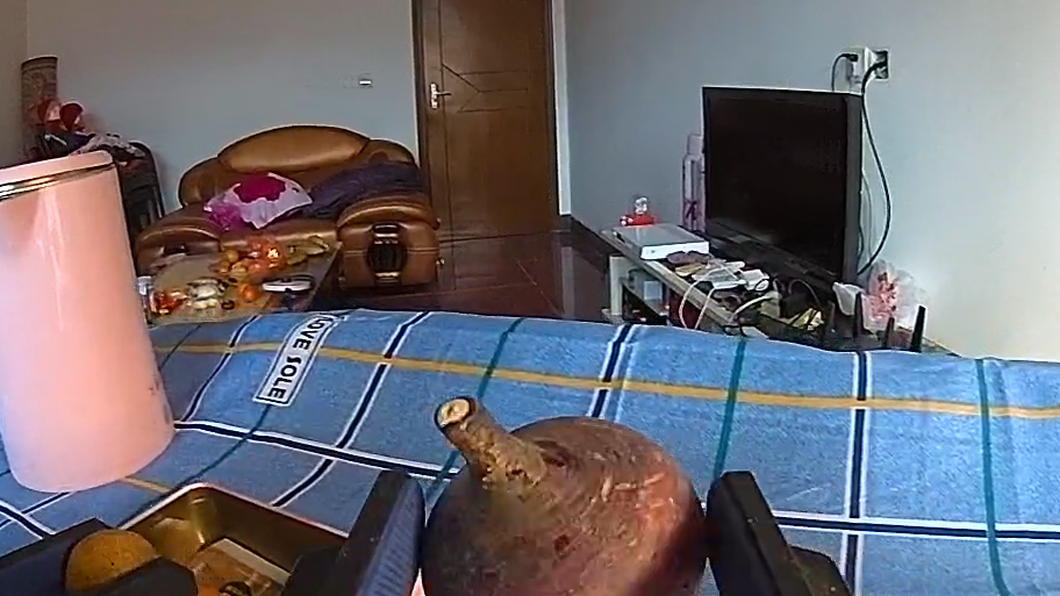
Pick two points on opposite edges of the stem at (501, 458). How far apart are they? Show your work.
True size: about 1.9 cm
Endpoints: (437, 410), (536, 485)
Size in pixels = sqrt((536 - 437)^2 + (485 - 410)^2) = 124 px
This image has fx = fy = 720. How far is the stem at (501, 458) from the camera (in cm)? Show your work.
Depth = focal length * true size / size in pixels = 720 * 1.9 / 124 = 11.0 cm
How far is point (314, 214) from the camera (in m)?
3.390
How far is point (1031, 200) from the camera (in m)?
1.156
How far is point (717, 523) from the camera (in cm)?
10.9
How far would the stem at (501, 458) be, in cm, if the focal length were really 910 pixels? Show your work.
Depth = focal length * true size / size in pixels = 910 * 1.9 / 124 = 13.9 cm
